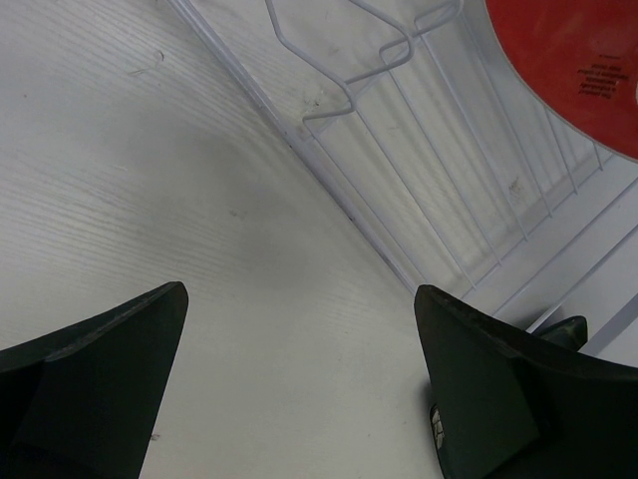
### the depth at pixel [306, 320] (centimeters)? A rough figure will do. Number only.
31

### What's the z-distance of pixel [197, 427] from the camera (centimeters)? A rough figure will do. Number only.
31

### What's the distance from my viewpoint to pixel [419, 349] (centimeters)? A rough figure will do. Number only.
36

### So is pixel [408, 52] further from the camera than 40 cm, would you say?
no

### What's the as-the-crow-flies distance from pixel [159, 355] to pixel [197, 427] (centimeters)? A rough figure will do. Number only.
22

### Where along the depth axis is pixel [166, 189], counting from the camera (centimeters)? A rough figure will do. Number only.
24

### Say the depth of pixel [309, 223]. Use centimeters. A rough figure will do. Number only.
28

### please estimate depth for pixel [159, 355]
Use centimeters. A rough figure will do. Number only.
12

